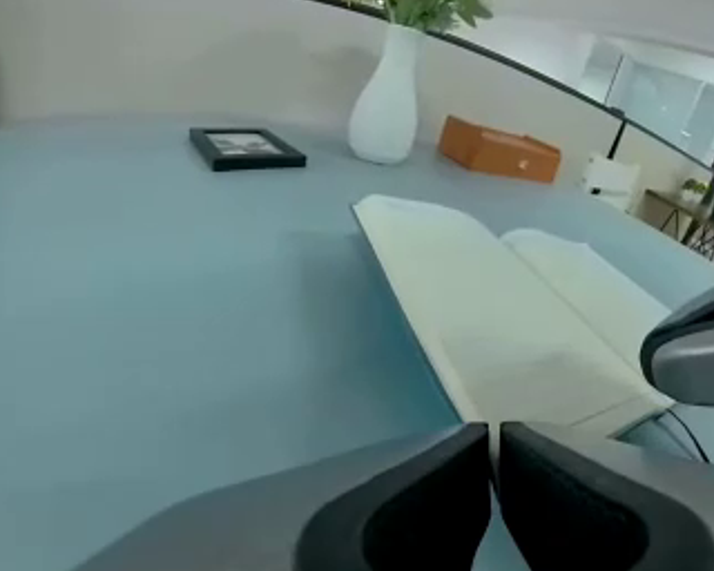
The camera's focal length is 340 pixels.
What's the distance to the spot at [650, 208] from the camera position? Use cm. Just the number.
128
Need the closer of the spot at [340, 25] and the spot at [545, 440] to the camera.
spot at [545, 440]
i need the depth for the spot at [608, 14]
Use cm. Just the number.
233
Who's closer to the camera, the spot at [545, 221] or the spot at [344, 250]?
spot at [344, 250]
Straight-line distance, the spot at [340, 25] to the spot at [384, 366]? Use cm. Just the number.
65
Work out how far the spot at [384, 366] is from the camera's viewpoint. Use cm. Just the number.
18
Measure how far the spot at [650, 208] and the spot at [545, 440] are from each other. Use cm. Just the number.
194
